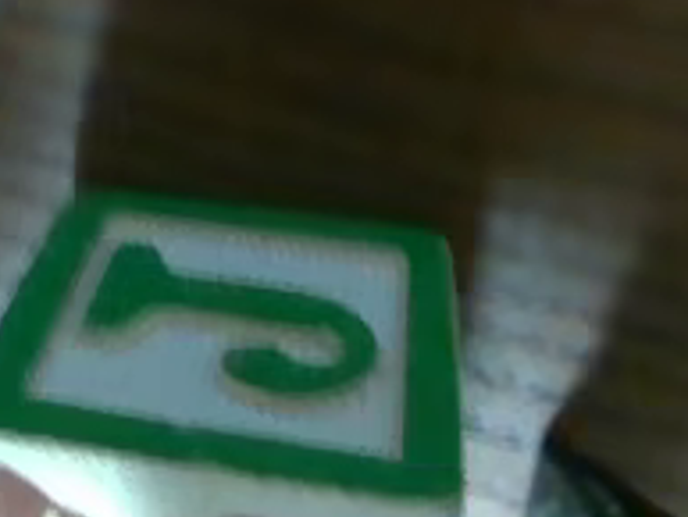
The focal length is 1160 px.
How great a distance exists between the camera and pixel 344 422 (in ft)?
0.231

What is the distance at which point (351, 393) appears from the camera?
0.072 m

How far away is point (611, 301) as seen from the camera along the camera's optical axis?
92mm

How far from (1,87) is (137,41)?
1.1 centimetres

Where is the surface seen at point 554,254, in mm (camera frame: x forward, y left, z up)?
(90, -15, 1)

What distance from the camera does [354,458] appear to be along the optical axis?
68 mm

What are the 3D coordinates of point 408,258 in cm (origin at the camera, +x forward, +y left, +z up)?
(8.4, -0.4, 0.0)

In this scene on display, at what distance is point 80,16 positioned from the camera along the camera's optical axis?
0.081 metres

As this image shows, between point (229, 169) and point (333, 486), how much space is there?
0.096 feet

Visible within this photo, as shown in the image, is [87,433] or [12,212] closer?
[87,433]

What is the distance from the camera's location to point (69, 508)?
6.8 centimetres

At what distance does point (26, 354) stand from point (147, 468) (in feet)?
0.037

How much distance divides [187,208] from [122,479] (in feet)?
0.084

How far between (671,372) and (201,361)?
0.129 ft

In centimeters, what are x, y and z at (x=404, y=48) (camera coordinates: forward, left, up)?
(8.2, -0.4, 1.5)

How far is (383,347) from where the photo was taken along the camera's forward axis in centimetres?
7.6

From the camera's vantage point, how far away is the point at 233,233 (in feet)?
0.276

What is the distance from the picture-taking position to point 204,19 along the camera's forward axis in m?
0.081
